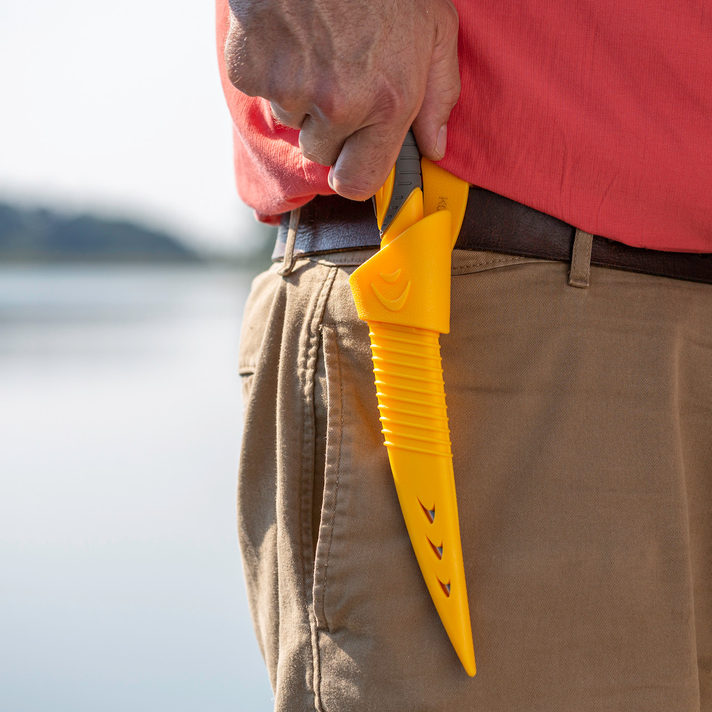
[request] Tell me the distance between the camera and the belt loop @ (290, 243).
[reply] 57.6 centimeters or so.
